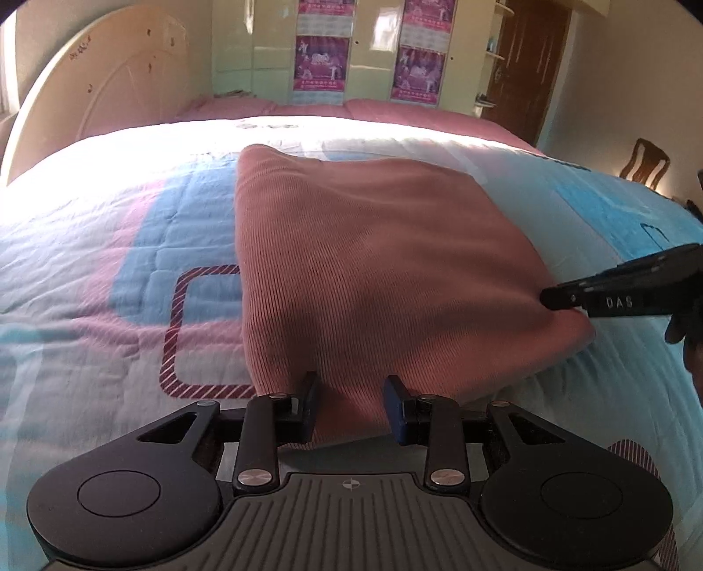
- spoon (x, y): no spoon in this image
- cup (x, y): no cup visible
- the surface at (393, 64) distance to camera: 198 cm
- farthest of the surface at (214, 221) and the bedspread at (132, 246): the surface at (214, 221)
- estimated depth of the surface at (543, 97): 267 cm
